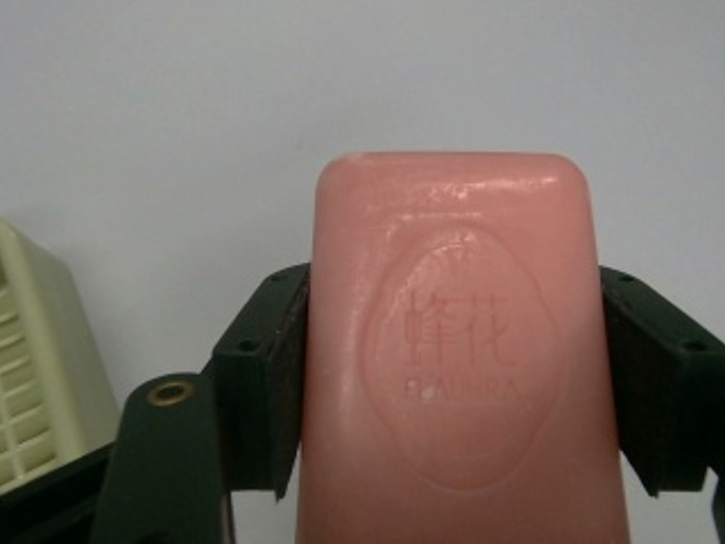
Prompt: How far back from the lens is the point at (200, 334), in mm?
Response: 197 millimetres

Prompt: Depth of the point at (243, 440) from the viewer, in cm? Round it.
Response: 7 centimetres

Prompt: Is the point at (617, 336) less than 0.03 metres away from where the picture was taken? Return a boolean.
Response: False

